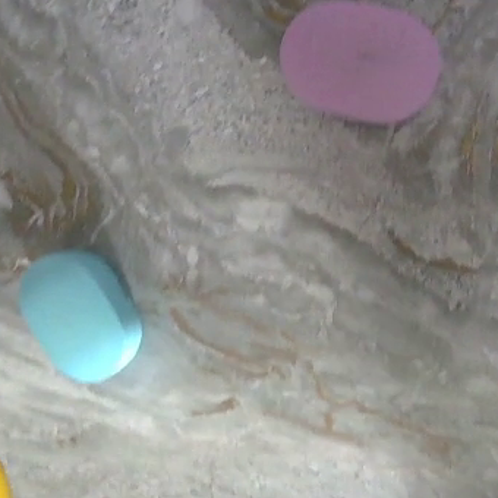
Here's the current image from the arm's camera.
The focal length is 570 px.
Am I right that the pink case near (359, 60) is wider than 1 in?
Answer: yes
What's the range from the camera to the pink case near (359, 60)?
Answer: approx. 20.8 cm
